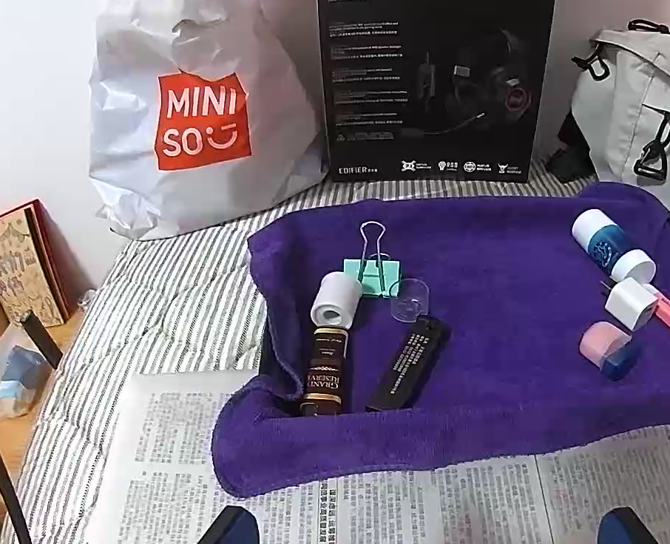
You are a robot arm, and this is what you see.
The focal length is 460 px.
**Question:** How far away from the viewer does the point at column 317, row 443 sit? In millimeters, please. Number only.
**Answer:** 218

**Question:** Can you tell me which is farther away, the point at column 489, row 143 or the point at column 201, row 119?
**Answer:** point at column 489, row 143

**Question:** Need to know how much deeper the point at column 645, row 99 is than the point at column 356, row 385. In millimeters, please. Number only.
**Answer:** 51

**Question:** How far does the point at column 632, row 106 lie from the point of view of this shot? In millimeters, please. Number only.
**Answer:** 333

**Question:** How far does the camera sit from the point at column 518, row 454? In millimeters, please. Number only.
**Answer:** 221

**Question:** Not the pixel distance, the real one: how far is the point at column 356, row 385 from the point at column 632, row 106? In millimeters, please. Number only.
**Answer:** 345

